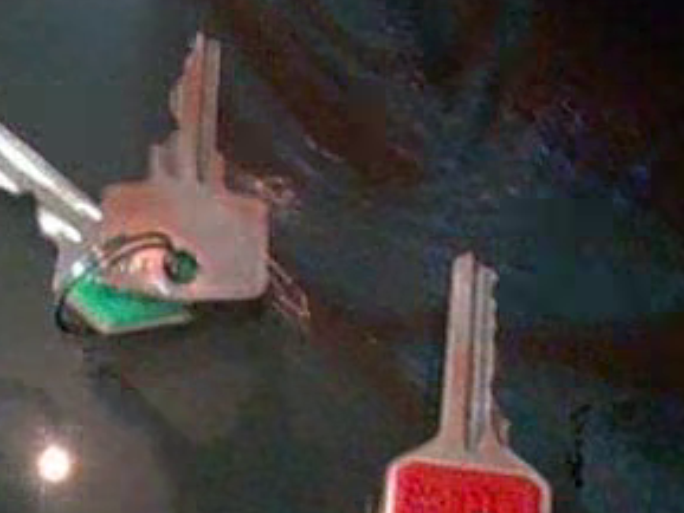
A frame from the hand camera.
Input: At what distance from the camera does the red-tagged key at (462, 490) appear?
Output: 12.4 cm.
Input: What is the direct line distance between the red-tagged key at (462, 490) and the point at (273, 88)?
Output: 7.4 cm.
Input: What's the depth of the green tag at (124, 303) in this frame?
Output: 13.4 cm.
Input: What's the length of the vector from the point at (417, 490) to the green tag at (124, 303)?
Output: 4.8 cm.
Input: Depth to the point at (110, 320), please.
Output: 13.2 cm.
Input: Is the point at (417, 490) less than 30 cm from the camera? Write 1 for yes and 0 for no.
Output: 1
Input: Find the depth of the point at (278, 128).
Output: 15.8 cm.
Input: Estimate the true distance between the point at (1, 277) and the point at (48, 296).
Output: 0.8 cm.
